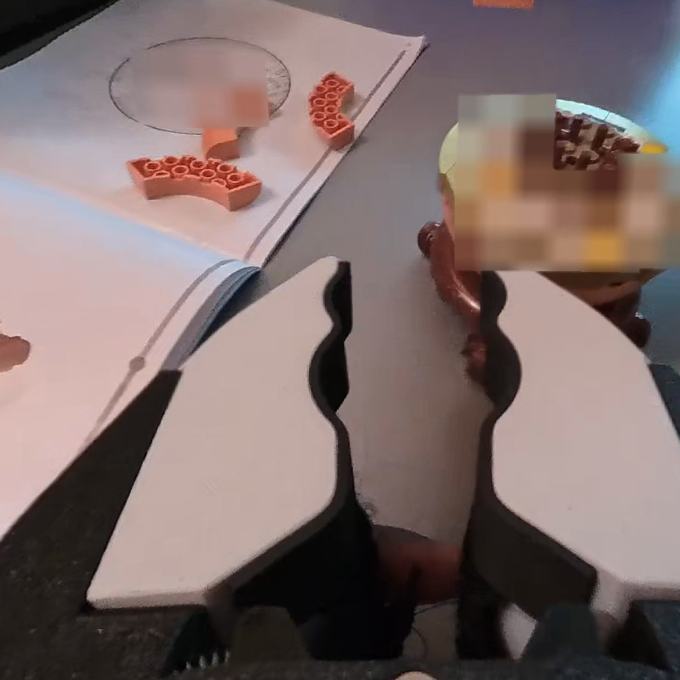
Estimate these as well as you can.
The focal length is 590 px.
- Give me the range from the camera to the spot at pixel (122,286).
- 215 mm
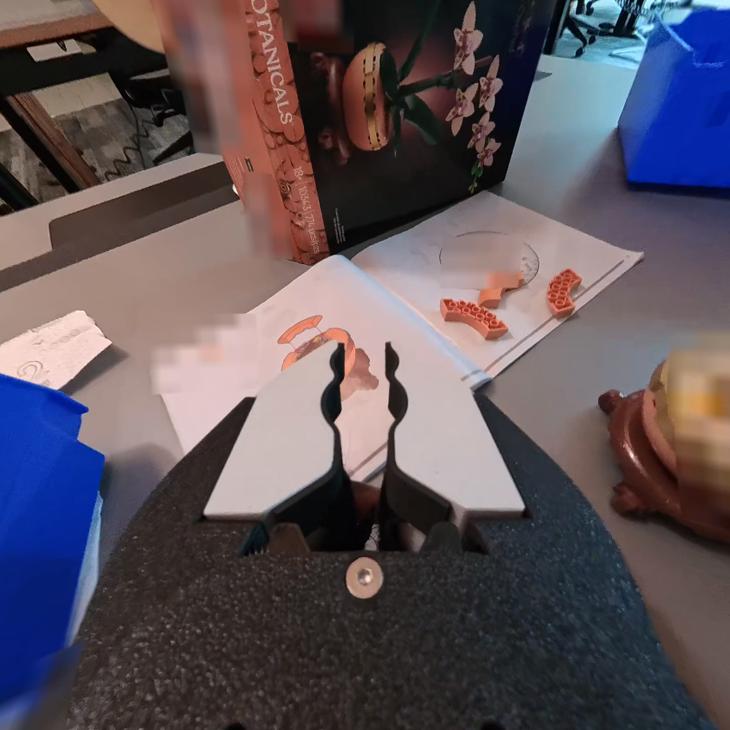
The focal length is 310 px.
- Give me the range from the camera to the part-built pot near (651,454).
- 153 mm
